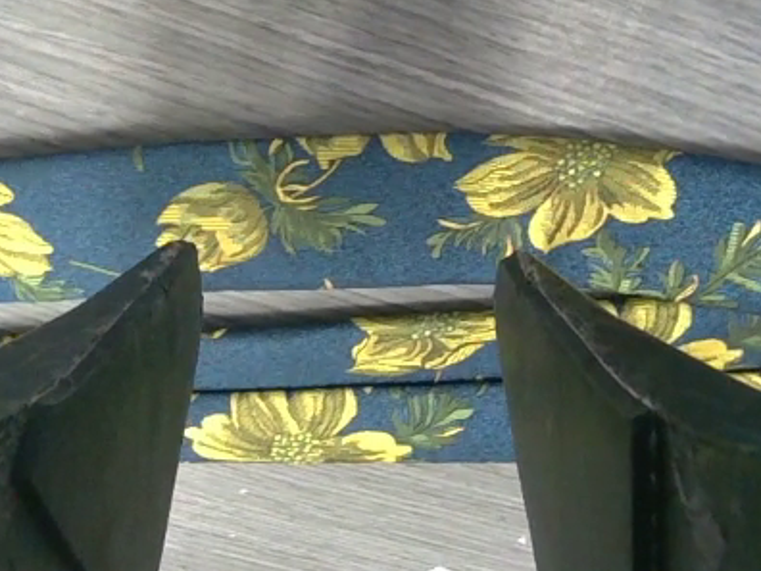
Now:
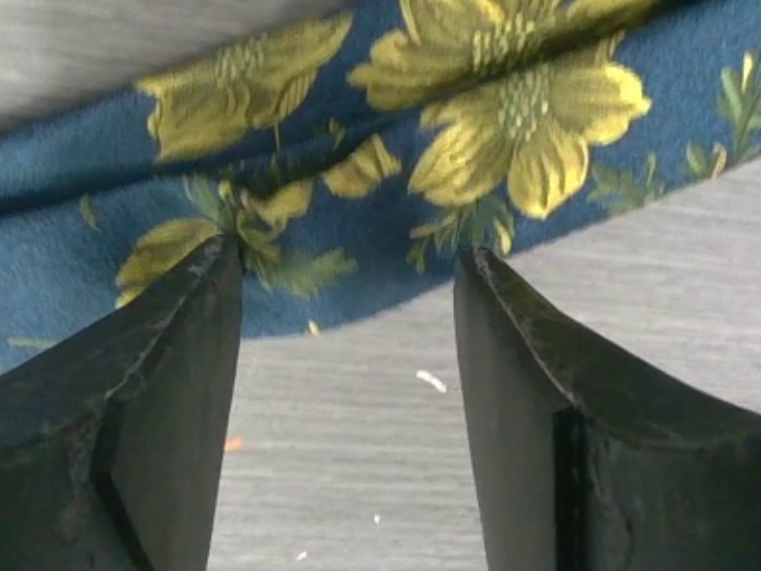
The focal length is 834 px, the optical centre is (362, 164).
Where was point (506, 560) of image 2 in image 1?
on the gripper
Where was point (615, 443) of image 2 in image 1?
on the gripper
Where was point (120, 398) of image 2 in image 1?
on the gripper
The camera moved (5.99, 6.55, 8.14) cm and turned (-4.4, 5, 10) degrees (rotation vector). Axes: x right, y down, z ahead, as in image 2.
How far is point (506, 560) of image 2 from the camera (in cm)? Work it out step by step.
Same point in image 1: it moves with the camera, so can't triangulate
Depth ≈ 9.8 cm
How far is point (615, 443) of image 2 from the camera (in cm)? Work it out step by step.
Same point in image 1: it moves with the camera, so can't triangulate
Depth ≈ 5.9 cm
